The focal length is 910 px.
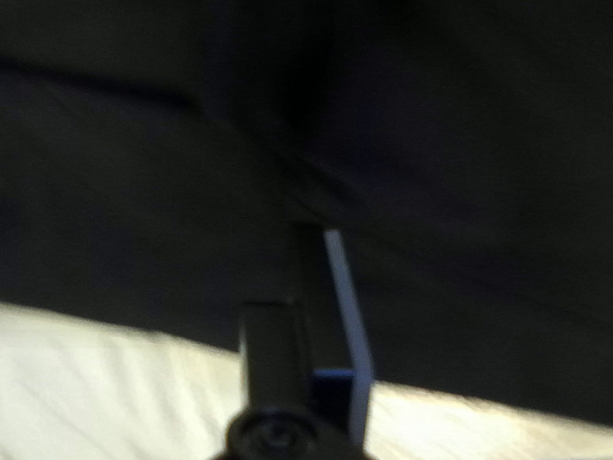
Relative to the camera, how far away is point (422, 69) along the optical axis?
0.275 m

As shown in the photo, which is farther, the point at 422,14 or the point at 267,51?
the point at 267,51

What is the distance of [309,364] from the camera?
110 millimetres

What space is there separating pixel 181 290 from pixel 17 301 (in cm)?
8.9

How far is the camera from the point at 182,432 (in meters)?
0.374

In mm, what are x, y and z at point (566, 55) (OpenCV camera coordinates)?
(67, -45, 249)

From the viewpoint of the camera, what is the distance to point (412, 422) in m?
0.322

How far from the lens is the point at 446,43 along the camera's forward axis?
26.9 centimetres

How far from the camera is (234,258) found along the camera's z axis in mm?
329

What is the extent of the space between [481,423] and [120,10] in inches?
7.37

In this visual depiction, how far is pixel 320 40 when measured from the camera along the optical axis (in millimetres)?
288

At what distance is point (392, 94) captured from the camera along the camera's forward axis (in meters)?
0.281

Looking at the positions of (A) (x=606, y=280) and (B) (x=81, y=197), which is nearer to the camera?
(A) (x=606, y=280)

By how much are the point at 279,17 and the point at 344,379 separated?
0.665 ft

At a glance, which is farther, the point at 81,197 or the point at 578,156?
the point at 81,197

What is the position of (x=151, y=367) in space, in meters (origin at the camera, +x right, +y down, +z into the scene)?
(-0.064, 0.057, 0.371)

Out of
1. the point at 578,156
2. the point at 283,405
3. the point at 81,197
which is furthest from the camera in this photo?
the point at 81,197

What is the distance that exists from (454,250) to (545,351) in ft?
0.132

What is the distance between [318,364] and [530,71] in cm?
16.9

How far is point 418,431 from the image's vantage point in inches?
12.69

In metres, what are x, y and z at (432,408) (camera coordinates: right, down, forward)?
(0.042, 0.061, 0.317)

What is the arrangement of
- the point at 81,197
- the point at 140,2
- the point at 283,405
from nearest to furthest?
1. the point at 283,405
2. the point at 140,2
3. the point at 81,197

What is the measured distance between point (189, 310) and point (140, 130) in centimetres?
7.0
